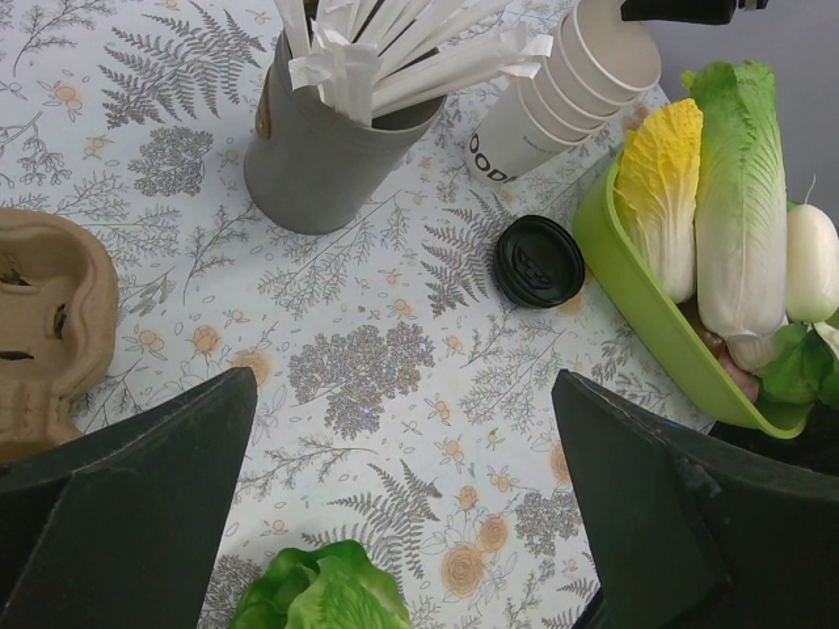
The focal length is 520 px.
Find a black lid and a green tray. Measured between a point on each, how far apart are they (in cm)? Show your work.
Black lid: pixel (540, 267), depth ≈ 50.8 cm
Green tray: pixel (624, 275), depth ≈ 51.7 cm
Gap in the image plane ≈ 8.8 cm
Depth gap = 51.7 − 50.8 = 0.9 cm
Total distance = √(gap in the image plane² + depth gap²) = √(8.8² + 0.9²) = 8.8 cm
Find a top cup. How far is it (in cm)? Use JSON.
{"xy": [612, 53], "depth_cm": 41.1}
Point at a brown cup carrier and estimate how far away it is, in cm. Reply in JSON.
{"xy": [57, 269], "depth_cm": 30.2}
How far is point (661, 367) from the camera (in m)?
0.582
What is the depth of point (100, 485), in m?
0.076
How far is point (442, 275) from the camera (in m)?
0.483
